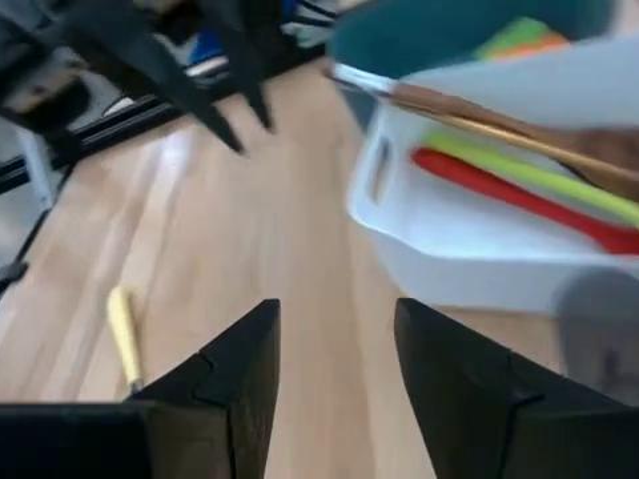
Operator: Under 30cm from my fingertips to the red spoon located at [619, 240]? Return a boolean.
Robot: true
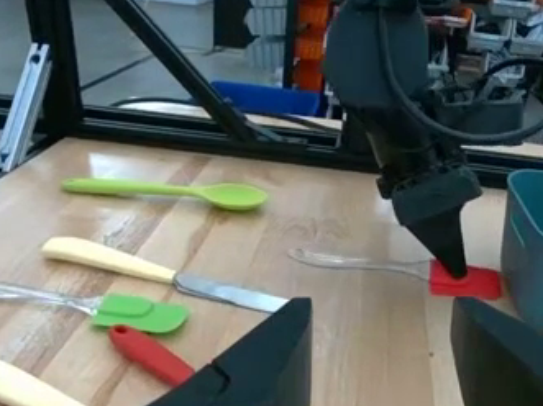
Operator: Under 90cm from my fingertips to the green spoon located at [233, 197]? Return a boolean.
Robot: true
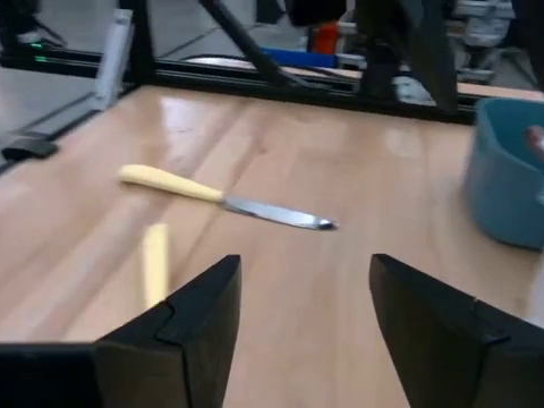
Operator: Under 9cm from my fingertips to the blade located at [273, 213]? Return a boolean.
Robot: false
